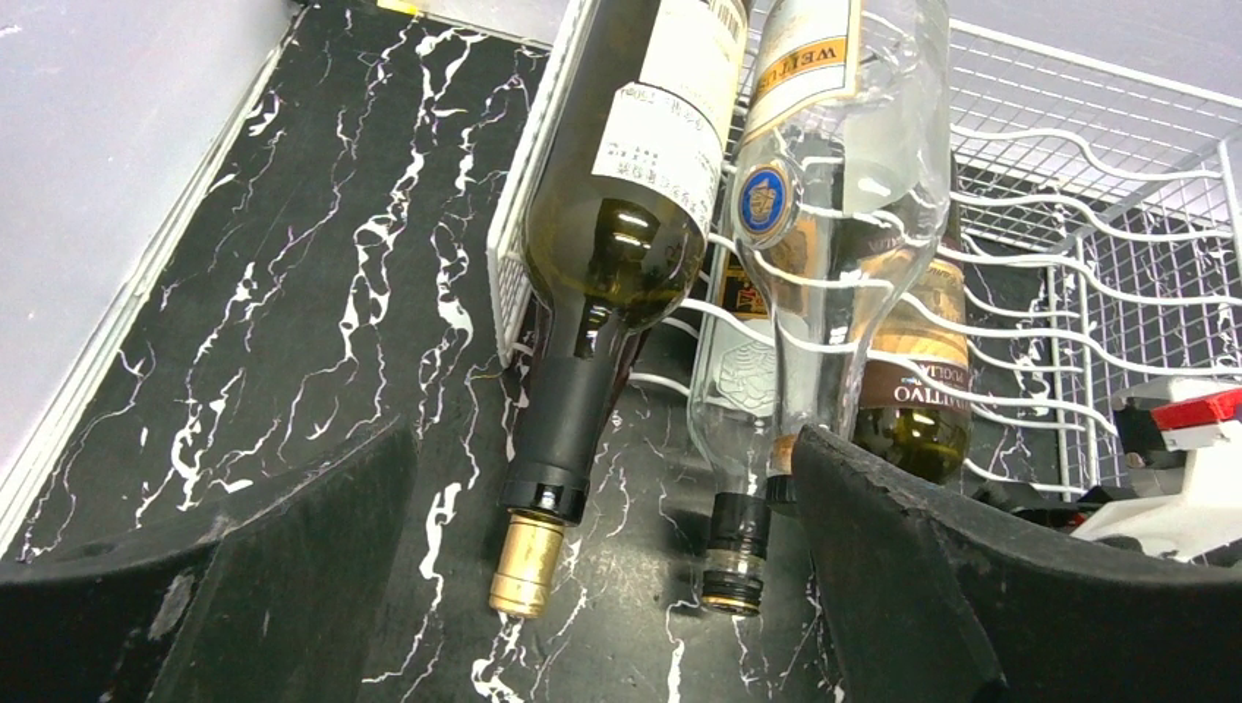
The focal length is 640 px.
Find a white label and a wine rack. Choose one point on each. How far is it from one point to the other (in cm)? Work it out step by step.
White label: pixel (661, 153), depth ≈ 23.4 cm
Wine rack: pixel (1097, 147), depth ≈ 37.7 cm
Offset across the image ≈ 28.0 cm
Depth offset = 37.7 − 23.4 = 14.3 cm
Total distance = √(offset across the image² + depth offset²) = √(28.0² + 14.3²) = 31.4 cm
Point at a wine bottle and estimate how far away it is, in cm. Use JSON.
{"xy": [618, 213], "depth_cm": 23.1}
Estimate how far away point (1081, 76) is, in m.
0.339
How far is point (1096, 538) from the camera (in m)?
0.233
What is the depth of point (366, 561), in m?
0.121
